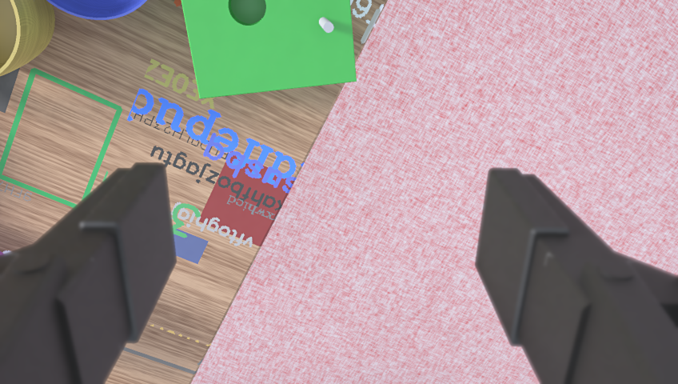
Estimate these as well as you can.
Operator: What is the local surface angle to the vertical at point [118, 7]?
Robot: 28 degrees
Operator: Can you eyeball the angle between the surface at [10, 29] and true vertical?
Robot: 90 degrees
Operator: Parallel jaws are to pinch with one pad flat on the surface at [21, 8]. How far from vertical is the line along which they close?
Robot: 90 degrees
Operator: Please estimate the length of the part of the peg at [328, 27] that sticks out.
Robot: 4 cm
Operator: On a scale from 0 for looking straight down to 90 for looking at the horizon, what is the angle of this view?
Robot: 21 degrees
